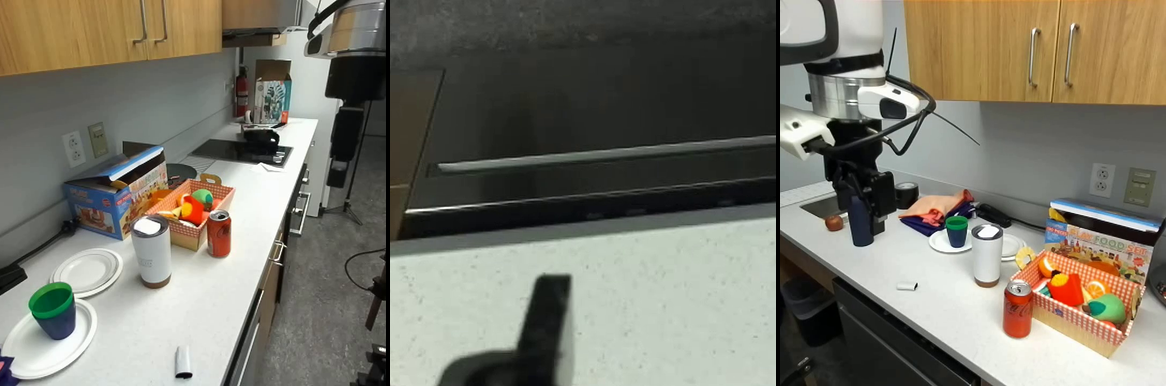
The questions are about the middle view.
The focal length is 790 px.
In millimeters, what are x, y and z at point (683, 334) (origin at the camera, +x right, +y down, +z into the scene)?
(71, 101, 551)

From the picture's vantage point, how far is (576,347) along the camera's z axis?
54.6 cm

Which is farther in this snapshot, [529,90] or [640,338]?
[529,90]

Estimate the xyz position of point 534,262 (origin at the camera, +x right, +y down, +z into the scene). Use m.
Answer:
(-0.032, 0.046, 0.521)

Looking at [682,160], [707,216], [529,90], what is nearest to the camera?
[707,216]

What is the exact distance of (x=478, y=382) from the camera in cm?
11.5

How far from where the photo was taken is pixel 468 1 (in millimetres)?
1279

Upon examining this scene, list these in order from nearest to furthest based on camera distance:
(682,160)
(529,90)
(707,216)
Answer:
(707,216) < (682,160) < (529,90)

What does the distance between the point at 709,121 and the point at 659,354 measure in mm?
272

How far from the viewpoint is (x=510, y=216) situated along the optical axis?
55.7 cm

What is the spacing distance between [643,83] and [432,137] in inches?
11.49

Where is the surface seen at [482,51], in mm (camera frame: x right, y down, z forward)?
(-163, -231, 1303)

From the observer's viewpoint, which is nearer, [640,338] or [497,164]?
[640,338]

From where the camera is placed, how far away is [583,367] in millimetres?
551

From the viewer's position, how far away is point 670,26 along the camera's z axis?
52.28 inches

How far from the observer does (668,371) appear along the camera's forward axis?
56.0 centimetres

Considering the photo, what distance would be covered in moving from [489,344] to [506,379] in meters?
0.431

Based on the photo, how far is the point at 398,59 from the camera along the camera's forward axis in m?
1.297

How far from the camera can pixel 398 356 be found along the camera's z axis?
1.748ft

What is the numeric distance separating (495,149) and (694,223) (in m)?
0.224

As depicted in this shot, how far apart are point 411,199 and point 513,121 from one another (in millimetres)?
228

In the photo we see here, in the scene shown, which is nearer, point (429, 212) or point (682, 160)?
point (429, 212)

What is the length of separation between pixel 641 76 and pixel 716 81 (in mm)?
98
